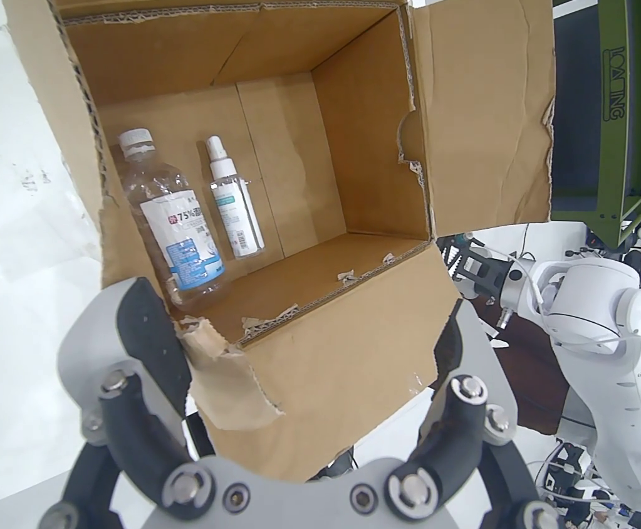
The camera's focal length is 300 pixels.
Depth reading at point [151, 216] (meters)? 0.268m
How far back from the lens is the box at [351, 160] (meters)? 0.407m
Depth-wise, point [358, 77] or point [591, 509]: which comes first? point [358, 77]
How far away does point [355, 10] sit from the point where this was shot (meters)? 0.265m
Work out how far point [151, 216] is from the box at [351, 160]. (Unit: meters) 0.258m
What's the camera depth reading for point [426, 122] (meters)? 0.316m
